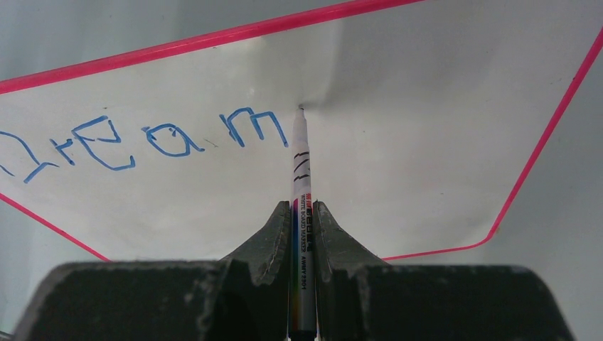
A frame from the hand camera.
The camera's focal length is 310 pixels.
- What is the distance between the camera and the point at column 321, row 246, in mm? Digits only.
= 92
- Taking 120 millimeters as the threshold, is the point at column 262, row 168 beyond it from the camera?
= Yes
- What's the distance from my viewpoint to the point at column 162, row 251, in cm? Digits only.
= 32.0
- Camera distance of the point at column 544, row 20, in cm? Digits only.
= 15.6
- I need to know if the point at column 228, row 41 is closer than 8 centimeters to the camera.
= No
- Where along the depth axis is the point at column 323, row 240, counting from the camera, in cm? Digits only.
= 9.4
